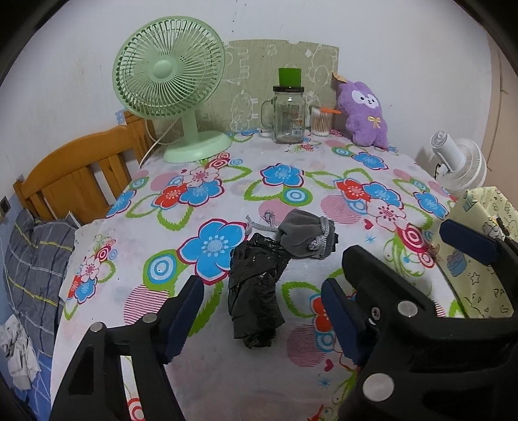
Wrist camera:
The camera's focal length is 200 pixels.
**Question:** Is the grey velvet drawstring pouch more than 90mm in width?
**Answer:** no

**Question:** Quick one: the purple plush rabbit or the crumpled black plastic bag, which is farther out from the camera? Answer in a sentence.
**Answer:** Of the crumpled black plastic bag and the purple plush rabbit, the one with the larger depth is the purple plush rabbit.

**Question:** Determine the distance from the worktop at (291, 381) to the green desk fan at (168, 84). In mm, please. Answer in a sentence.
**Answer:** The green desk fan lies at a distance from the worktop of about 421mm.

